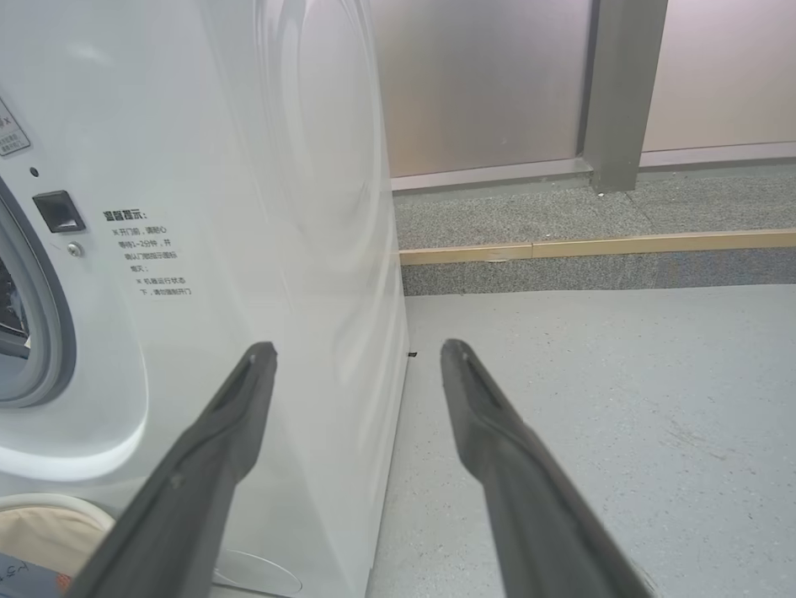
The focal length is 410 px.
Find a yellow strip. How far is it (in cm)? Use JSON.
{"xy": [648, 243], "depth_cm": 78.8}
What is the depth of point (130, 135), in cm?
16.9
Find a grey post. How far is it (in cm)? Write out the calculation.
Location: (619, 84)
Endpoints: (583, 87), (651, 94)
Apparent size = √((651 - 583)² + (94 - 87)²) = 68 px
Physical size ≈ 14.3 cm
Depth = focal length · physical size / apparent size = 410 · 14.3 / 68 = 86.2 cm
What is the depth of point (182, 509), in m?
0.064
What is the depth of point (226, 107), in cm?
19.7
